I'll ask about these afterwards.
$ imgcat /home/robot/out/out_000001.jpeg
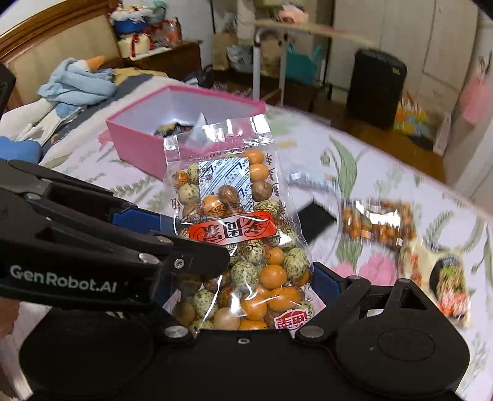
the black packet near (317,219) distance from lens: 36 cm
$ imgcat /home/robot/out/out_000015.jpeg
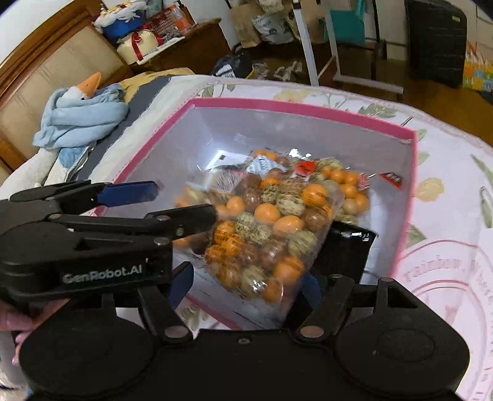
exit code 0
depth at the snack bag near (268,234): 13 cm
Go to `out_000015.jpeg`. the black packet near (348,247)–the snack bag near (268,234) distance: 7 cm
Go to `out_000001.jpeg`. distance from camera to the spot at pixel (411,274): 26 cm
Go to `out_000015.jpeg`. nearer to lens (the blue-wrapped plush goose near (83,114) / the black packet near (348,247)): the black packet
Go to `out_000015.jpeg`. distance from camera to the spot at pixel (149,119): 57 cm
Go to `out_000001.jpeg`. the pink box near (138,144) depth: 39 cm
